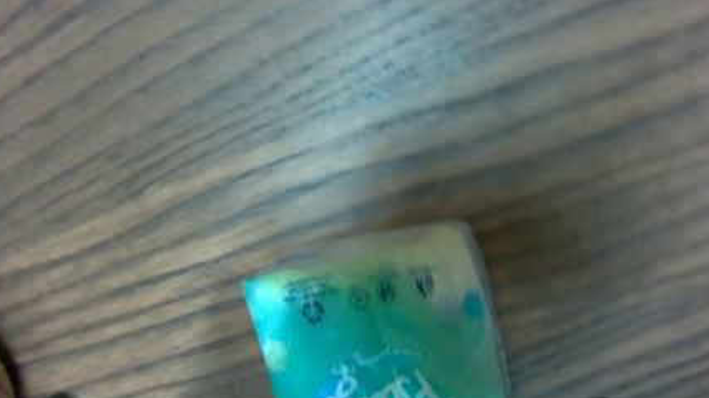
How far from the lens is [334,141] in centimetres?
13.6

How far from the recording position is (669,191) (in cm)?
12.6

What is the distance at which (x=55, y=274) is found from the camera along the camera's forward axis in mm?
148

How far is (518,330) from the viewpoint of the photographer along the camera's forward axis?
0.133m

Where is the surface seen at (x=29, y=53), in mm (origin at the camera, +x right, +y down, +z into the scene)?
(-88, -39, 145)

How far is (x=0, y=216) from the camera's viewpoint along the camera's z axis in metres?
0.149

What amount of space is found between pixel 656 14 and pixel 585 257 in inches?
2.28

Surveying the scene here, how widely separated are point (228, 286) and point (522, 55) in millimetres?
94

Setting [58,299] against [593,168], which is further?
[58,299]

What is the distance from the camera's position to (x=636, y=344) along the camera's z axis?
12.9 centimetres

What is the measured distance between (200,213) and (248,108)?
3.0cm

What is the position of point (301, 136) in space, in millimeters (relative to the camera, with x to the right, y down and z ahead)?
(-13, -16, 137)

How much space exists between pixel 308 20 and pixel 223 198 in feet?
0.163

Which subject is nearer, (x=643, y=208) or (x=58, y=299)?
(x=643, y=208)

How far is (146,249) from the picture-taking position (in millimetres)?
144

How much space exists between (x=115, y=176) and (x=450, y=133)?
0.292 ft

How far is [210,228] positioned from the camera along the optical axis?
0.142 metres

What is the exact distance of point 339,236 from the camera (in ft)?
0.450

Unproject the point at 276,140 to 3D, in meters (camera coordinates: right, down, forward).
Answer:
(-0.020, -0.015, 0.138)

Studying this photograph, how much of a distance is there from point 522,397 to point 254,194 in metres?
0.085
